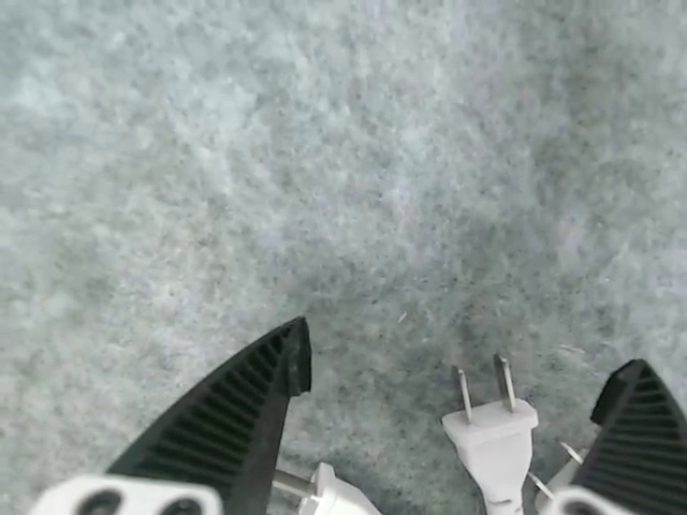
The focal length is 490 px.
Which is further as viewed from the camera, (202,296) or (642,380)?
(202,296)

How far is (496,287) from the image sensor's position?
0.447 ft

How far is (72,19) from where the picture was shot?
0.11 m

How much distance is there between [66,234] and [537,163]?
0.403 feet

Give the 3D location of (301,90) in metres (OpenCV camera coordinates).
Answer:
(-0.009, -0.041, 0.122)

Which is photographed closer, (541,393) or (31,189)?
(31,189)

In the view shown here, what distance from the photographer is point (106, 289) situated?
0.400 ft

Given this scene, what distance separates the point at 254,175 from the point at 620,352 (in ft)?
0.39

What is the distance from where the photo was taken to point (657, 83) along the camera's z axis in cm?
13.5

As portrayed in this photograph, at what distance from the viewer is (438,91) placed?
0.13 meters

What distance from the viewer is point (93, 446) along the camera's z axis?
12.6 centimetres

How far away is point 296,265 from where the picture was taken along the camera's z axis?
12.8 cm

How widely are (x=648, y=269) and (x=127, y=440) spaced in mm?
153

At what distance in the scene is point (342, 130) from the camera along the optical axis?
125mm

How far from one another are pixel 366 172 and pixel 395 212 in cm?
1.3

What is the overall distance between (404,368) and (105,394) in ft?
0.26

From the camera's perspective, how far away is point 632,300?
14.3 centimetres

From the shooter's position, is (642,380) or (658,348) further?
(658,348)

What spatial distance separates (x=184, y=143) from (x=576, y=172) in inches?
4.13

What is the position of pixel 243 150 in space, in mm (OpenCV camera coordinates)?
(-24, -26, 122)

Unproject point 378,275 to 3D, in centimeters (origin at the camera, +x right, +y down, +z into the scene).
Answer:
(1.1, 0.6, 13.1)
